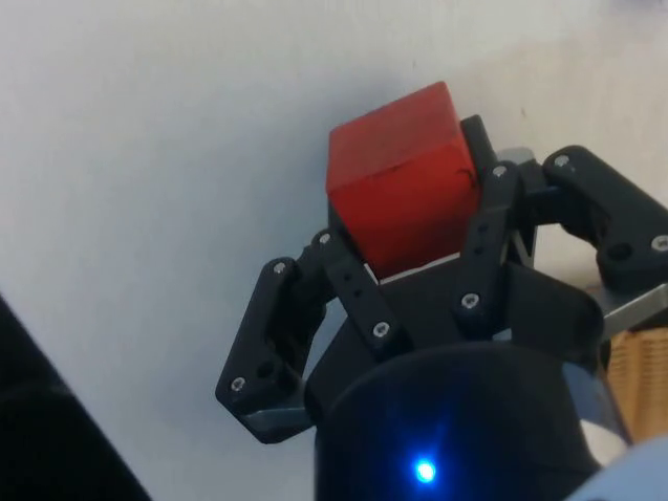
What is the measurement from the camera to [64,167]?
0.35m

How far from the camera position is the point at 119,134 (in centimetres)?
33.5

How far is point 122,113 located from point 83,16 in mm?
48

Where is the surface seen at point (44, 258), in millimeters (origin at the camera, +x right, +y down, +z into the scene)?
(-173, 5, 386)

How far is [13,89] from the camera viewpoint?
1.070 ft

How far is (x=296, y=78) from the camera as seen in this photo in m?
0.31

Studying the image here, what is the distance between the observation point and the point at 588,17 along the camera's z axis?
281 millimetres

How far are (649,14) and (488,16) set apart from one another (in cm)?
6.8

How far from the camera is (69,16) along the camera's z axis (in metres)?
0.30

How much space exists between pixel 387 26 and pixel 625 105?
0.384ft

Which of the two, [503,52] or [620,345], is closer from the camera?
[503,52]

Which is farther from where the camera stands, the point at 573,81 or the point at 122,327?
the point at 122,327

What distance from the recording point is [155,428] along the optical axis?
46.7 centimetres

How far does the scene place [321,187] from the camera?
0.34 metres

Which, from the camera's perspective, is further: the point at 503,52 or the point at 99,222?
the point at 99,222

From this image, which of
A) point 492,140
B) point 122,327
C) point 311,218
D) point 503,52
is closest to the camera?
point 503,52

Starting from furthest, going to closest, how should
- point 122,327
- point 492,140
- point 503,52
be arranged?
point 122,327, point 492,140, point 503,52

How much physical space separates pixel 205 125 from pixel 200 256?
0.08 meters

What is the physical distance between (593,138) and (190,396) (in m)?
0.30

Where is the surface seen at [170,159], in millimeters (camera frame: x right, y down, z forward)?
(-87, -48, 340)

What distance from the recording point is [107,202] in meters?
0.36

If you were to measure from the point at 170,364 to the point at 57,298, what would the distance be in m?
0.08

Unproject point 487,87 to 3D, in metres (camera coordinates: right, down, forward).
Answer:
(0.072, -0.077, 0.302)
